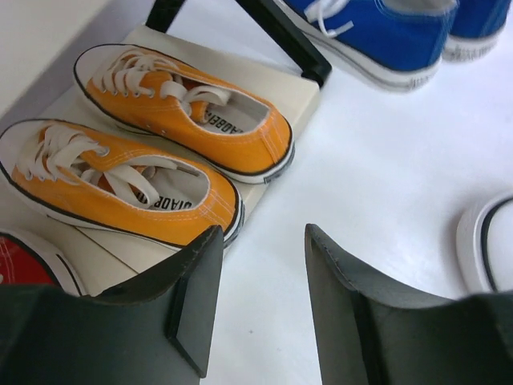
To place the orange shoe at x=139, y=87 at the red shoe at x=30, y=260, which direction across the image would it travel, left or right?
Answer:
left
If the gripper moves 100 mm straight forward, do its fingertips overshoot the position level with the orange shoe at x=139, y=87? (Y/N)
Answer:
N
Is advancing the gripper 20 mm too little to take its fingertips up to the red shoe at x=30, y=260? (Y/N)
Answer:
Y
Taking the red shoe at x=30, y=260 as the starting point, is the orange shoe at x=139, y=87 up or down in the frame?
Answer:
up
